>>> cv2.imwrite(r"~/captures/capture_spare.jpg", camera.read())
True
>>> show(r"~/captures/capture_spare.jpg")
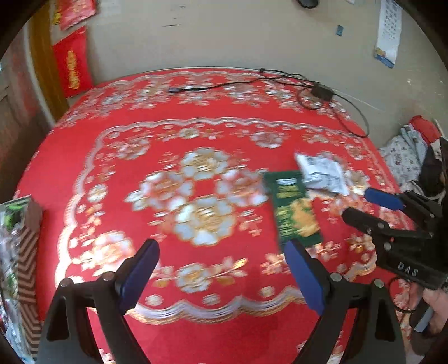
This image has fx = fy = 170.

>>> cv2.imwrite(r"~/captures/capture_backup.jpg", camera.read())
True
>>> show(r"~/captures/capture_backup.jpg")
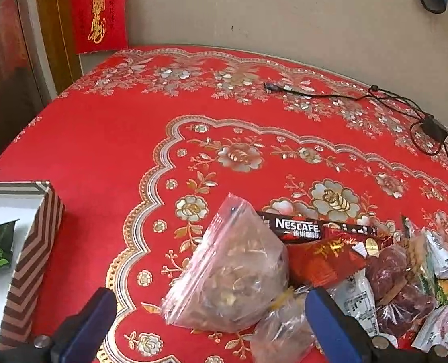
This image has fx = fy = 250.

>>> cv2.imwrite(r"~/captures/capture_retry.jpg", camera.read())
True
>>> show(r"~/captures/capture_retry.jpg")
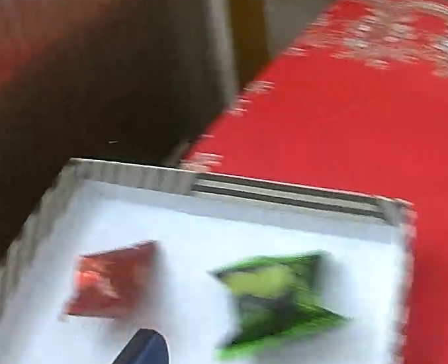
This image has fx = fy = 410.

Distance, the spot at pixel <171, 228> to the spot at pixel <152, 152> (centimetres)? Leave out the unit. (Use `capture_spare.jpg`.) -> 11.3
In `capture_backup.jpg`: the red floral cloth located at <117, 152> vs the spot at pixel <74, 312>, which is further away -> red floral cloth located at <117, 152>
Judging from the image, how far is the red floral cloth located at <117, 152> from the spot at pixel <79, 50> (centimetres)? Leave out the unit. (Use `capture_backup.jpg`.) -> 50.3
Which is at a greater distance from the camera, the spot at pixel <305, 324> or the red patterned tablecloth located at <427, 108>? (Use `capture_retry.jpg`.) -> red patterned tablecloth located at <427, 108>
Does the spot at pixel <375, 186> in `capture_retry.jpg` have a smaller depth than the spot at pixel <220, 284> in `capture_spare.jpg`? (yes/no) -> no
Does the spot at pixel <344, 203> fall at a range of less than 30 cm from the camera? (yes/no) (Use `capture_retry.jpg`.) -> yes
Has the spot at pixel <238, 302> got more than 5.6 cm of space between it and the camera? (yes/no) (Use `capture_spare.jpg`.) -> yes
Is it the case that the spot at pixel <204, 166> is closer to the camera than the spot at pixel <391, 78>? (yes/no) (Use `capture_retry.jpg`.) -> yes
